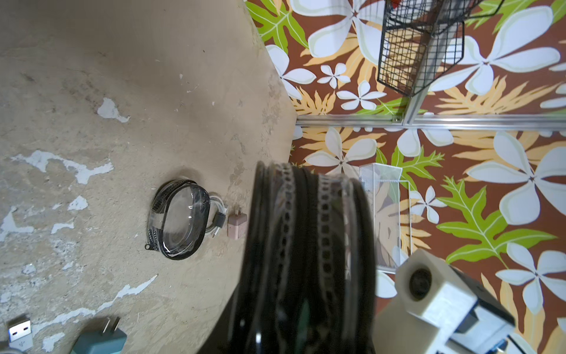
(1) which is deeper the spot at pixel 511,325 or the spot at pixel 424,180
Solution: spot at pixel 424,180
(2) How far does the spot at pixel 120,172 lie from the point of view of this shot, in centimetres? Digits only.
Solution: 23.5
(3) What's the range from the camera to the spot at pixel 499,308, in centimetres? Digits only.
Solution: 10.4
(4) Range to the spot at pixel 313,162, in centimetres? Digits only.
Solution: 77.8
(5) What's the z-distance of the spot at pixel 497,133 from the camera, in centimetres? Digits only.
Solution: 60.1
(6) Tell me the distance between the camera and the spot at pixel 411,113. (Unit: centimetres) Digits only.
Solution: 62.6
